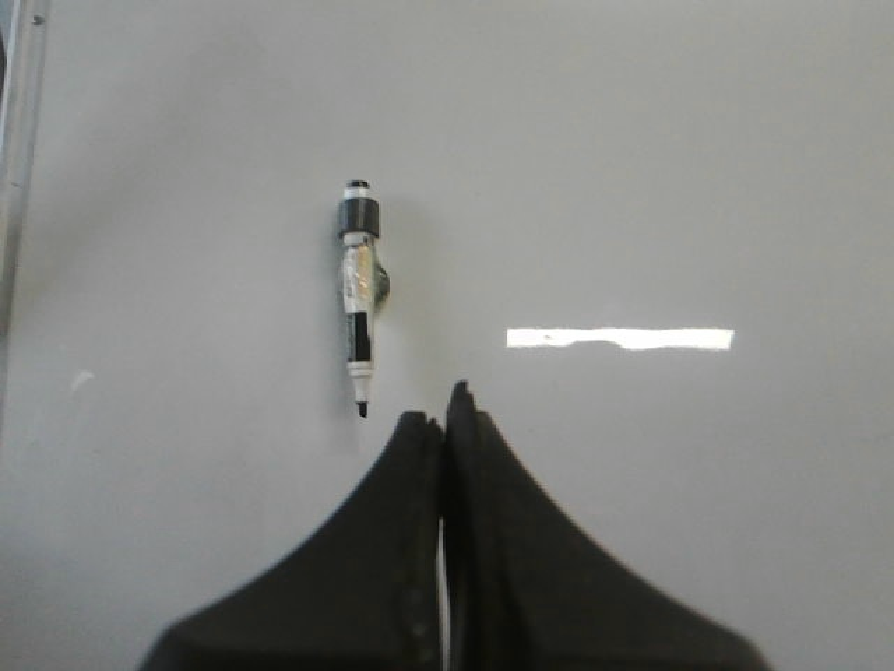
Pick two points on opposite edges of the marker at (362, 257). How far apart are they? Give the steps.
True size: about 11.2 cm
Edges: (357, 180), (371, 375)
Apparent size = sqrt((371 - 357)^2 + (375 - 180)^2) = 196 px
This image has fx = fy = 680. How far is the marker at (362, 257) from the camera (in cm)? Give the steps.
Depth = focal length * true size / apparent size = 680 * 11.2 / 196 = 38.9 cm
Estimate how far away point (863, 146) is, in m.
0.42
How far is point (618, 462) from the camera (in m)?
0.40
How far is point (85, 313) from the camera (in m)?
0.41
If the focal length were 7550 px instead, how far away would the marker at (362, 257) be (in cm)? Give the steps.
Depth = focal length * true size / apparent size = 7550 * 11.2 / 196 = 431.4 cm
